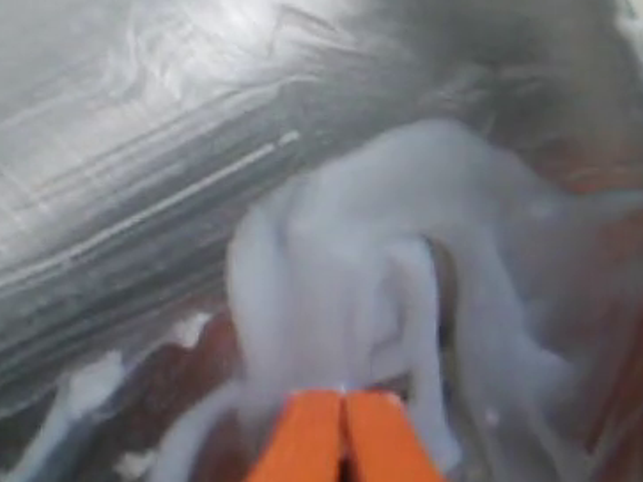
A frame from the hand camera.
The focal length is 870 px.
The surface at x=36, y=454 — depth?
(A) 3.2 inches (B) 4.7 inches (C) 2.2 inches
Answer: B
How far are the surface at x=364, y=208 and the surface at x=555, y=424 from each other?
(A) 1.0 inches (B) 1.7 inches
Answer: B
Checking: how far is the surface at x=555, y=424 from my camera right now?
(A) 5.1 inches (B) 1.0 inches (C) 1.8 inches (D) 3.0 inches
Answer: A
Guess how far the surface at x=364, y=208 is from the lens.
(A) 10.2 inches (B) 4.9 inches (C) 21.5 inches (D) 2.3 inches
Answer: B
